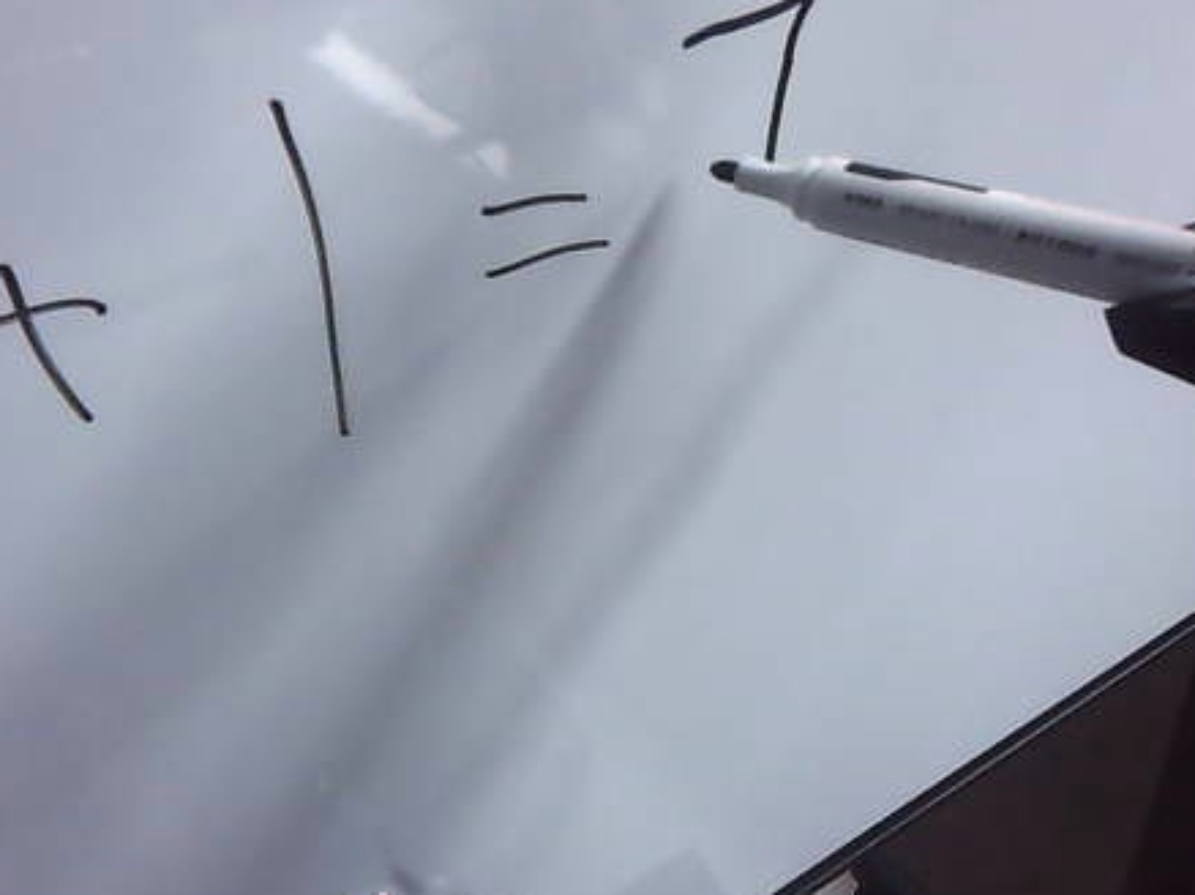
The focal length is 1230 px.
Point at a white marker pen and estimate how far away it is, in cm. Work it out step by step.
Pixel: (1087, 252)
Edge pixels: (1003, 275), (1019, 195)
Size in the image = √((1019 − 1003)² + (275 − 195)²) = 82 px
Physical size ≈ 1.5 cm
Depth = focal length × physical size ÷ size in the image = 1230 × 1.5 ÷ 82 = 22.5 cm
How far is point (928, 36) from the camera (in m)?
0.29
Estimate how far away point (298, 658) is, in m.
0.28
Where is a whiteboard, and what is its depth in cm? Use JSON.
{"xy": [718, 522], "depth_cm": 34.5}
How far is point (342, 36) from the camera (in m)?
0.22
